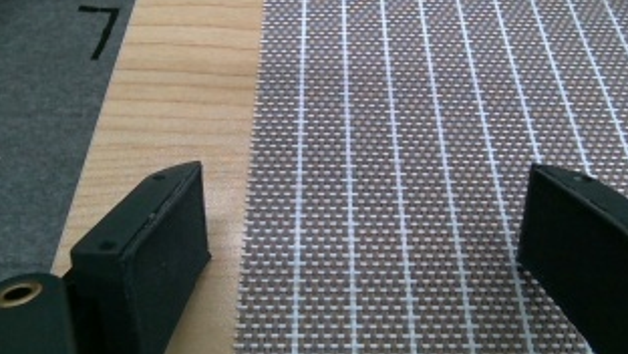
Prompt: Point (x=463, y=260) and point (x=387, y=65): distance? In cm, please. Return JSON.
Response: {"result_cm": 6.1}

Prompt: For this photo, is point (x=622, y=238) or point (x=109, y=149) closer to the camera? Return JSON.
Response: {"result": "point (x=622, y=238)"}

Prompt: Figure out whether point (x=192, y=186) or point (x=212, y=151) is nearer the camera. Return JSON.
Response: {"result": "point (x=192, y=186)"}

Prompt: how about point (x=387, y=65), is it farther than 8cm from the camera
Return JSON.
Response: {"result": true}

Prompt: In this picture, how far from the camera is point (x=463, y=260)? In cm, please. Return JSON.
Response: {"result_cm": 10.3}

